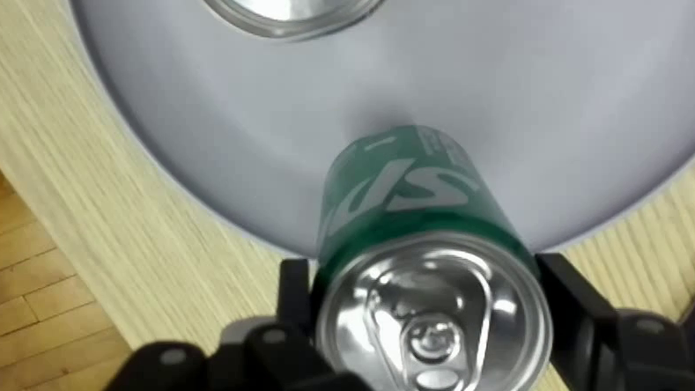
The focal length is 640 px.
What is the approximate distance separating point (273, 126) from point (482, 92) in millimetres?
84

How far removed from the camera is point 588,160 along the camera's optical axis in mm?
264

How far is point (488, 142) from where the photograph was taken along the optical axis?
0.264 meters

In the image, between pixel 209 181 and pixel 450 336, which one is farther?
pixel 209 181

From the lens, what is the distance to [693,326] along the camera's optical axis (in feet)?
0.927

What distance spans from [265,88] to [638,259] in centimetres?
17.4

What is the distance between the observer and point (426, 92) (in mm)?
259

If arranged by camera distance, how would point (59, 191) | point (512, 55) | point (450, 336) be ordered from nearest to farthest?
point (450, 336) → point (512, 55) → point (59, 191)

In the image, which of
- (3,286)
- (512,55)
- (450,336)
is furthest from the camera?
(3,286)

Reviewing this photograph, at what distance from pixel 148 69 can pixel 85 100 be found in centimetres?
3.5

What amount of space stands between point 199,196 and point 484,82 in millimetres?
123

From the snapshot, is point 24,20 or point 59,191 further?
point 59,191

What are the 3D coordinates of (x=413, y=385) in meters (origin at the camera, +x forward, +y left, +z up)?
(0.151, -0.015, -0.045)

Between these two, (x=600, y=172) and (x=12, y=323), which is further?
(x=12, y=323)

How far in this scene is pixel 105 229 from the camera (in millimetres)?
286

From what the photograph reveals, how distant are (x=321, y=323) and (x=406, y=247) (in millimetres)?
26

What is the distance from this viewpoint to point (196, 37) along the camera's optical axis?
25.3 cm

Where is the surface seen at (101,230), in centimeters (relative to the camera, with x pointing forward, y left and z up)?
(28.6, 11.2, -1.6)

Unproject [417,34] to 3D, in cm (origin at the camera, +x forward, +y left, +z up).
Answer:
(25.2, -2.6, 6.2)

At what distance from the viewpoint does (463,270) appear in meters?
0.146

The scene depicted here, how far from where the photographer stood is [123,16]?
9.69 inches

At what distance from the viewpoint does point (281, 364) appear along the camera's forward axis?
0.353 ft
